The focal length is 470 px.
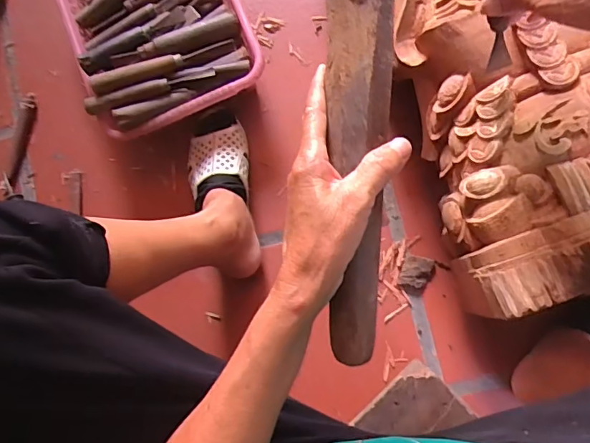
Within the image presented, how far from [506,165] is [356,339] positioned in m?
0.238

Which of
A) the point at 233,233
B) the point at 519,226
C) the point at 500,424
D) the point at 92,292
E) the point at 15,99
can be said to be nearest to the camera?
the point at 92,292

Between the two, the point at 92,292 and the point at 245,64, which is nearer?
the point at 92,292

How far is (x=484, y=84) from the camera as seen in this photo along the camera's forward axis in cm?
48.2

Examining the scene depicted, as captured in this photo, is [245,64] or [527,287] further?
[245,64]

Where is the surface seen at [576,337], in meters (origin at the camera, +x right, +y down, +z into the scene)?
(0.318, 0.131, 0.532)

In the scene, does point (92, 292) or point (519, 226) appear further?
point (519, 226)

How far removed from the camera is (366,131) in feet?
1.084

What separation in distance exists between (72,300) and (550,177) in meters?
0.410

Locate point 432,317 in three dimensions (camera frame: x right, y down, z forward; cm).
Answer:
(18.1, 12.6, 61.9)

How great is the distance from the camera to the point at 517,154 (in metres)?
0.447

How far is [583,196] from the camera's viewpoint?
16.46 inches

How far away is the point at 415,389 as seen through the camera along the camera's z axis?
532 mm

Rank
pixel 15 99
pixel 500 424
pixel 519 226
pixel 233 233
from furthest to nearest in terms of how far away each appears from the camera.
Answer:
pixel 15 99 → pixel 233 233 → pixel 519 226 → pixel 500 424

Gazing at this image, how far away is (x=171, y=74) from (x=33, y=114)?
28.3 centimetres

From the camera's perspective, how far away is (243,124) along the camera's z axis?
67.1 cm

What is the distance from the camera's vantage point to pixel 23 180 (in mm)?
728

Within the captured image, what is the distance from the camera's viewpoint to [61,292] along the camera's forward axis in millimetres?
294

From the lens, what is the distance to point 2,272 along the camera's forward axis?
0.265 meters

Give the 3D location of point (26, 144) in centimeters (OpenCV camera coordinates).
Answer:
(-42.3, -12.1, 74.4)

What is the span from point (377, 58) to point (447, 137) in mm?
218

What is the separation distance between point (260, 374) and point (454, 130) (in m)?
0.335

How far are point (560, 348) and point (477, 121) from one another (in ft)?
0.913
